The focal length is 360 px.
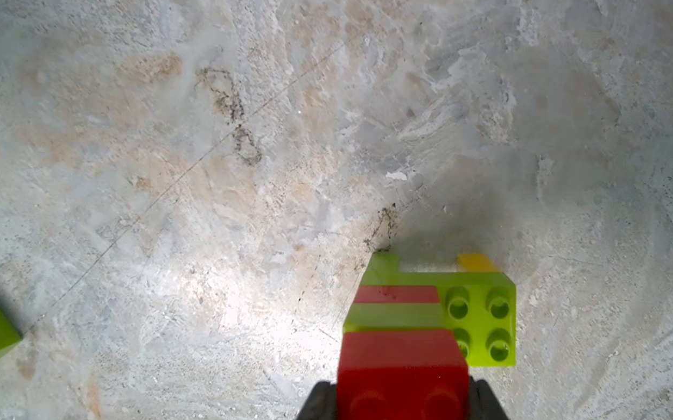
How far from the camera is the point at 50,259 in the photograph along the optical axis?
0.752ft

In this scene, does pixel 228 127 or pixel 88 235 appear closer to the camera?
pixel 228 127

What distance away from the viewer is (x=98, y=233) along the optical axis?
22.3 cm

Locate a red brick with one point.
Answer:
(402,412)

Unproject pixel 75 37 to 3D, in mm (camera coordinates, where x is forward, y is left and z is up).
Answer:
(211, 133, 84)

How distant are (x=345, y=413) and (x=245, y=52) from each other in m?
0.172

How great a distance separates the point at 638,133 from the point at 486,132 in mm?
82

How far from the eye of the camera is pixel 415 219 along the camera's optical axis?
0.633ft

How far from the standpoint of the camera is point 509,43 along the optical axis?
17.5 centimetres

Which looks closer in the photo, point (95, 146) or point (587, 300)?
point (587, 300)

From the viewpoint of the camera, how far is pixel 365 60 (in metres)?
0.188

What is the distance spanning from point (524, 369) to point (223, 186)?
0.630 ft

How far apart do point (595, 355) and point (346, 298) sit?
0.469 feet

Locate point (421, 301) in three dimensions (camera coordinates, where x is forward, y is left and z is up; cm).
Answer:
(12.7, -3.1, -3.0)

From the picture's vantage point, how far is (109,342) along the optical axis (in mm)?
230

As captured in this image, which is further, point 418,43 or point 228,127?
point 228,127

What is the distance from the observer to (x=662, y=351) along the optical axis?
18.0cm

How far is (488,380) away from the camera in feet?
0.647
